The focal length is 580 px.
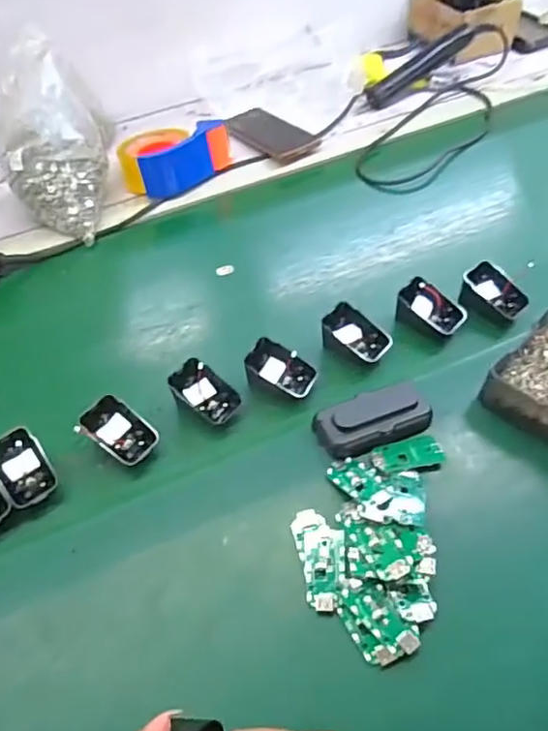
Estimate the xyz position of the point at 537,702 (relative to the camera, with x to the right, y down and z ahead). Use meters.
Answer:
(0.197, 0.253, 0.442)

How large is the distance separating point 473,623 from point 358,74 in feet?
2.725

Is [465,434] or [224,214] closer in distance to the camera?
[465,434]

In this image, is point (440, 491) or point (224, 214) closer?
point (440, 491)

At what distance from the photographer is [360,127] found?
3.021 ft

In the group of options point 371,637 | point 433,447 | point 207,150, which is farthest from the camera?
point 207,150

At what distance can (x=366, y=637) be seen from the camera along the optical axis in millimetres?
432

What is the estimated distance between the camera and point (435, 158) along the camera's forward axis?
35.15 inches

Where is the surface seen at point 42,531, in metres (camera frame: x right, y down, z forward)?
(-0.204, 0.146, 0.495)

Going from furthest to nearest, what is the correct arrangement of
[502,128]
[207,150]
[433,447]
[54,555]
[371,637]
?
1. [502,128]
2. [207,150]
3. [433,447]
4. [54,555]
5. [371,637]

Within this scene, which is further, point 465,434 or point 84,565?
point 465,434

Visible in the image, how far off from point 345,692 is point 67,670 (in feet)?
0.678

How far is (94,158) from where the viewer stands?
30.15 inches

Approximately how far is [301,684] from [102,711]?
0.147m

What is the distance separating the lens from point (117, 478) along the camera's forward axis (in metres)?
0.528

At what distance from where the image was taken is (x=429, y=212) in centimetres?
81.0

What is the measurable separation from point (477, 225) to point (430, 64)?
14.30 inches

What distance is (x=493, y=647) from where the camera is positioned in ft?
1.515

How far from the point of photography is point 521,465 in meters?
0.536

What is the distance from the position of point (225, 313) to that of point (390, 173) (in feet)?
1.195

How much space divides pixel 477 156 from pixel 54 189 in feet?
2.018

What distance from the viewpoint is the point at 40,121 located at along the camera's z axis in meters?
0.644

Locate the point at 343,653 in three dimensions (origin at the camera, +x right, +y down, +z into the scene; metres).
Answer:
(0.052, 0.217, 0.437)
